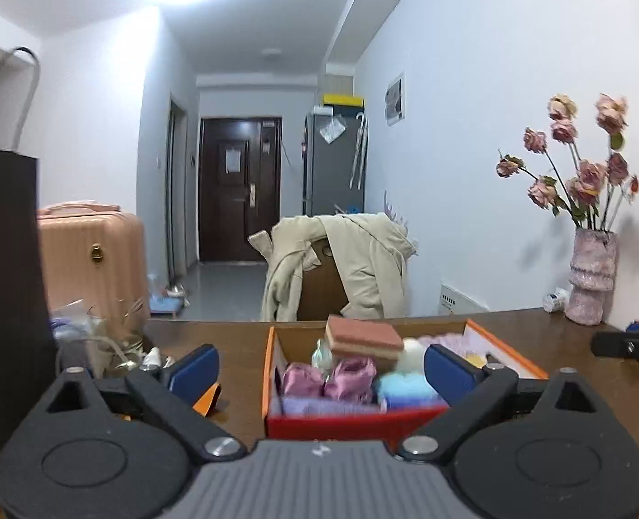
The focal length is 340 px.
The distance between the lens and the surface at (499,194) is 116 cm.
Measured from the camera, the surface at (233,289) is 346 cm away.
Going straight from the surface at (464,291) to the surface at (231,388) covers 127 cm.
Between the surface at (231,388) and the surface at (245,268), the lens is nearest to the surface at (231,388).
The actual distance between the surface at (524,388) and the surface at (377,24) is close to 305 cm.
From the surface at (499,194) to the surface at (245,268) it is 364 cm.
Seen from the camera, the surface at (377,24) lies at a depth of 232 cm.
